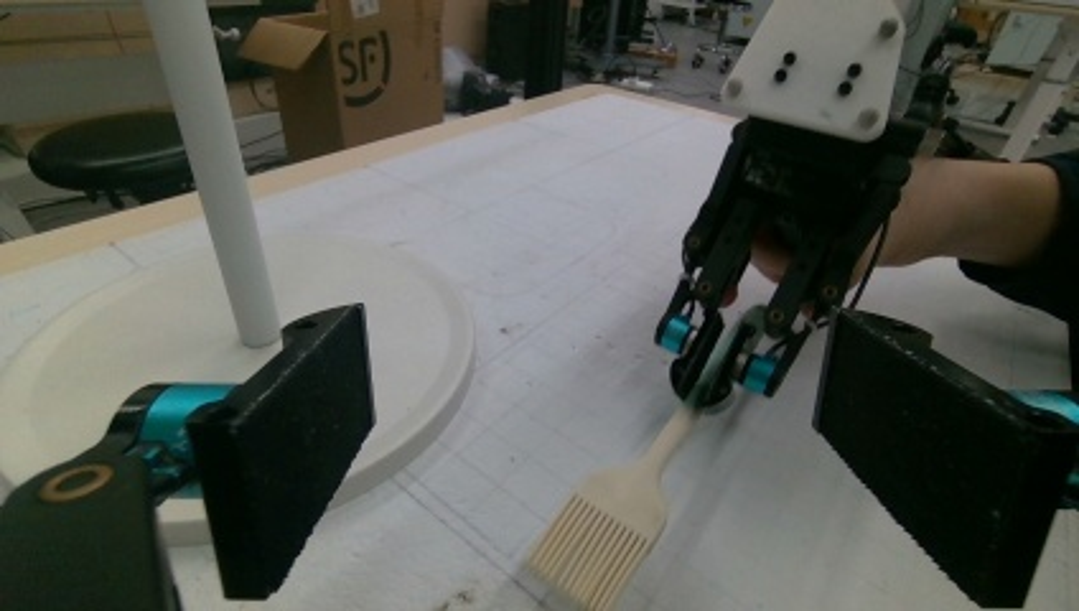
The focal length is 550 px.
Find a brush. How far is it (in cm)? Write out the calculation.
Location: (596, 540)
Edges: (593, 476), (662, 523)
Size in pixels = √((662 − 593)² + (523 − 476)²) = 83 px
True size ≈ 2.9 cm
Depth = focal length × true size ÷ size in pixels = 550 × 2.9 ÷ 83 = 19.2 cm
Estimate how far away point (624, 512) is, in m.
0.188
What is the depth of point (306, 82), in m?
1.710
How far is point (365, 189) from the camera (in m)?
0.448
